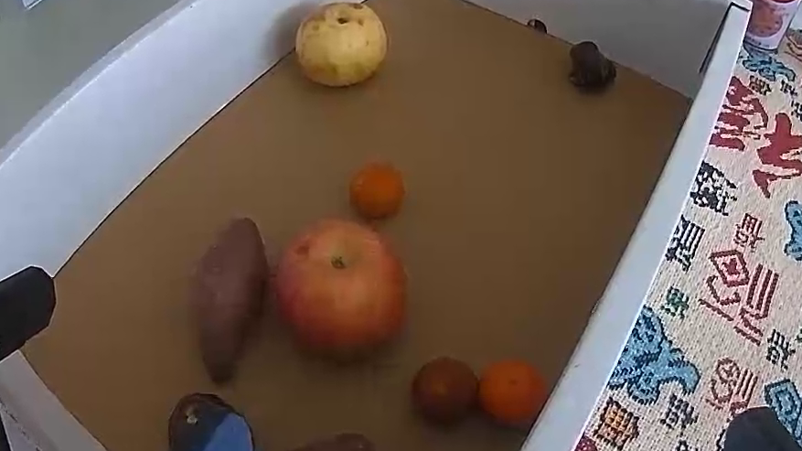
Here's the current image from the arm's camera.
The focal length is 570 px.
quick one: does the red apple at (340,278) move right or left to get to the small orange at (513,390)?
right
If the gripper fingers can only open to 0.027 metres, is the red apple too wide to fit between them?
Yes
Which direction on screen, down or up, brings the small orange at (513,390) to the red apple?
up
